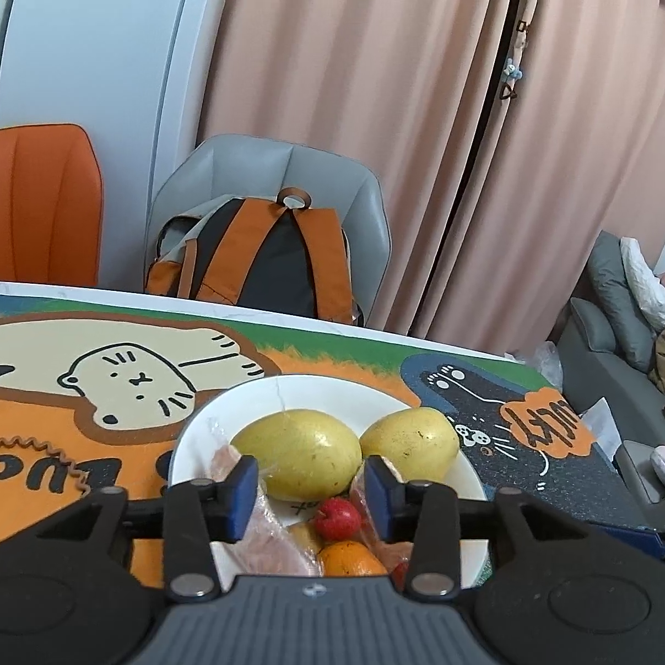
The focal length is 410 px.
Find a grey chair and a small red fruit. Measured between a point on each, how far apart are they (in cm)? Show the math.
Grey chair: pixel (279, 166), depth ≈ 77.4 cm
Small red fruit: pixel (338, 511), depth ≈ 21.5 cm
Offset across the image ≈ 50.1 cm
Depth offset = 77.4 - 21.5 = 55.9 cm
Distance = √(offset across the image² + depth offset²) = √(50.1² + 55.9²) = 75.1 cm
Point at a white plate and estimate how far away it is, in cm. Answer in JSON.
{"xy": [317, 389], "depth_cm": 31.8}
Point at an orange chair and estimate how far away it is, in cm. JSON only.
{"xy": [11, 201], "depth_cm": 70.5}
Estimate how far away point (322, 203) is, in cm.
76.4
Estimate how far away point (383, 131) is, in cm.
127.2
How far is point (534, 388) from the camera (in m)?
0.486
